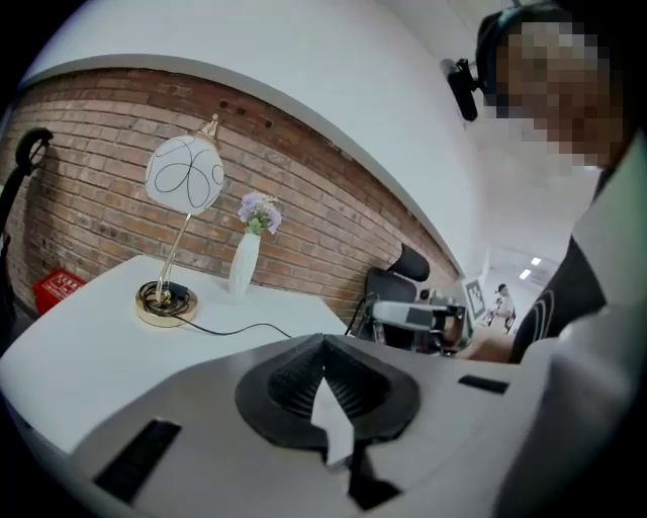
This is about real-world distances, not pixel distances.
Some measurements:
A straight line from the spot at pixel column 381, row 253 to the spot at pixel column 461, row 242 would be 128.2 cm long.
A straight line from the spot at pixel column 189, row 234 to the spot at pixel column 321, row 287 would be 63.5 cm long.
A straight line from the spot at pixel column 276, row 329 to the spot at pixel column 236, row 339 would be 12.2 cm long.
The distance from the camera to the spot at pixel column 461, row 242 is 138.2 cm.
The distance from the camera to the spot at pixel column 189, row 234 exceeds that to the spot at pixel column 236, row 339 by 15.5 cm.
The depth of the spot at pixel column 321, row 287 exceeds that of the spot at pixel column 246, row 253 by 34.3 cm.
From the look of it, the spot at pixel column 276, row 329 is 39.3 cm from the camera.
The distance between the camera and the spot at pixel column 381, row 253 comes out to 93.7 cm.
